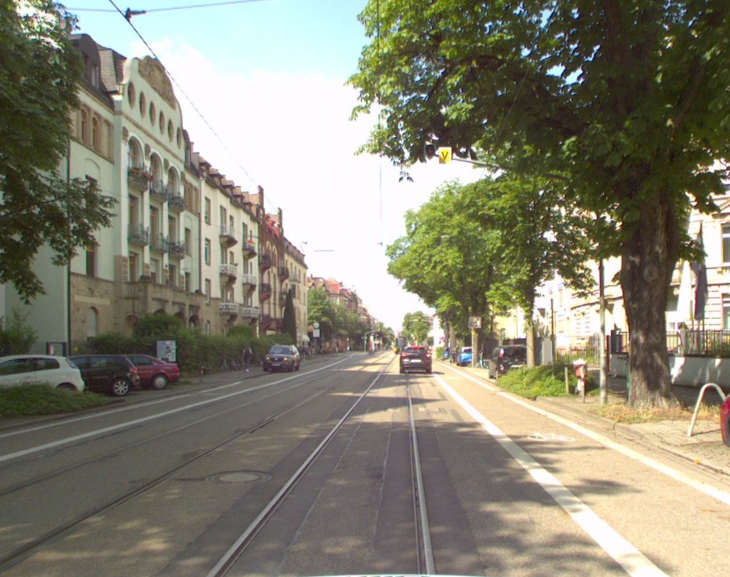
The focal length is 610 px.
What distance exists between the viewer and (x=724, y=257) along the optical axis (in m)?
33.4

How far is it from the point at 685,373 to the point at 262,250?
6033cm

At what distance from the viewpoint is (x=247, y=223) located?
217 feet

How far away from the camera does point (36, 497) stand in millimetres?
6298

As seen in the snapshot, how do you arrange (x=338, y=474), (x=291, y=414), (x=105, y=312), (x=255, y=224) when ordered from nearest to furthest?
(x=338, y=474), (x=291, y=414), (x=105, y=312), (x=255, y=224)

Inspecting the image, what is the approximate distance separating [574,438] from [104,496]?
7475mm

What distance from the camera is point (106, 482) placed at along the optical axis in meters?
6.97

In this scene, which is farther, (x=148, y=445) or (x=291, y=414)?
(x=291, y=414)

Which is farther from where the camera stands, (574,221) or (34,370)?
(574,221)

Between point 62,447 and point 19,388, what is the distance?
6.77m

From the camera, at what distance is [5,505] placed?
596 centimetres

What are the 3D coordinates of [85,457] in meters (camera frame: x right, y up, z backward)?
(-4.00, -2.40, -8.64)

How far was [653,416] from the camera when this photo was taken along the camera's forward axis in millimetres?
11400

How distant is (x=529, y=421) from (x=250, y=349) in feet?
90.3

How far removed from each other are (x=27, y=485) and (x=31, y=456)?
2.28 m

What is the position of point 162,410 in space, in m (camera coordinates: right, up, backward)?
(-5.14, -3.09, -15.40)

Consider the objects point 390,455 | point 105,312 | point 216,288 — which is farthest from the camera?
point 216,288

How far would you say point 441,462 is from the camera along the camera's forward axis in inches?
313

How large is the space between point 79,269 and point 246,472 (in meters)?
28.7

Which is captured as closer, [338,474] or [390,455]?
[338,474]

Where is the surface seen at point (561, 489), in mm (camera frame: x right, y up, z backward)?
(2140, -2163, -6461)

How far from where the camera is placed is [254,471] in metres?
7.47

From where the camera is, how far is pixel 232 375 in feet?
107
